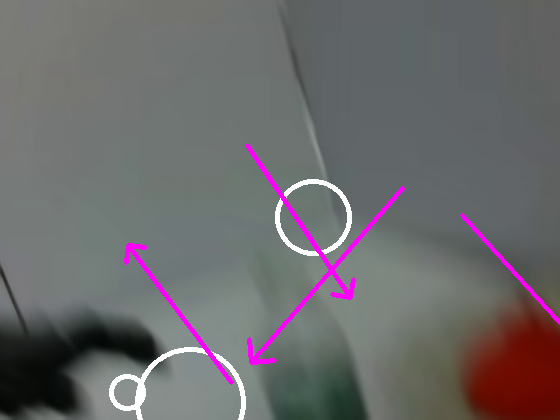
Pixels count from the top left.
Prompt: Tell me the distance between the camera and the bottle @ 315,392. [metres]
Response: 0.573 meters

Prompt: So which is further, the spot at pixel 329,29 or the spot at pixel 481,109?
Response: the spot at pixel 329,29

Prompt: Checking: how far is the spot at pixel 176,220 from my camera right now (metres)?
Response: 0.971 meters

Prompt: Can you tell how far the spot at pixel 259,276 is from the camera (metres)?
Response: 1.038 meters

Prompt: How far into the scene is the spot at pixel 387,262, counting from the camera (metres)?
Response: 1.011 meters

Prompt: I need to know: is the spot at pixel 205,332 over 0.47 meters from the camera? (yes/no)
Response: yes

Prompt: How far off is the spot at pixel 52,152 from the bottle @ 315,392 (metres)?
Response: 0.460 meters

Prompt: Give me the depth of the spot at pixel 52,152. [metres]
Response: 0.891 meters

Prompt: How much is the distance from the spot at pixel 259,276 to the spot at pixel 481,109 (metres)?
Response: 0.377 meters

